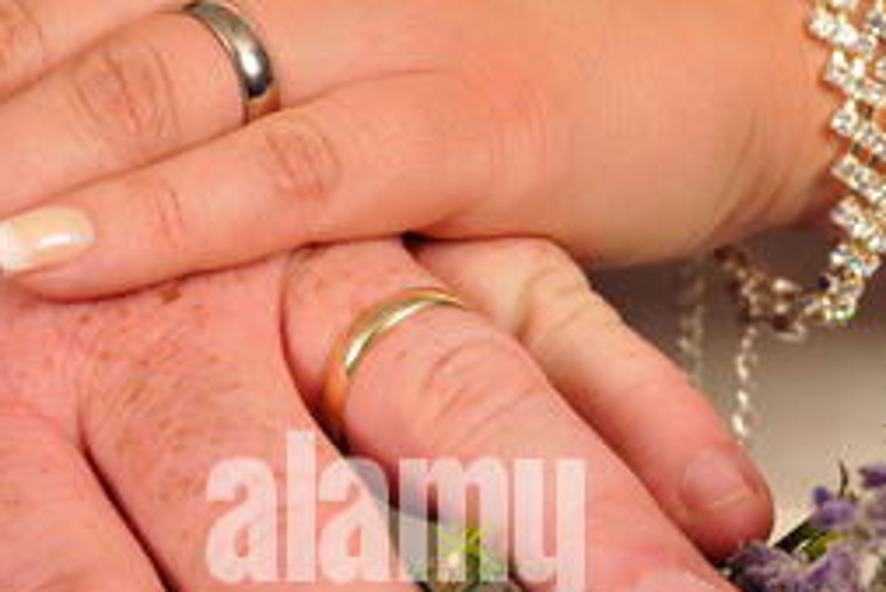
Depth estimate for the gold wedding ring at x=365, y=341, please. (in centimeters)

30.2 cm

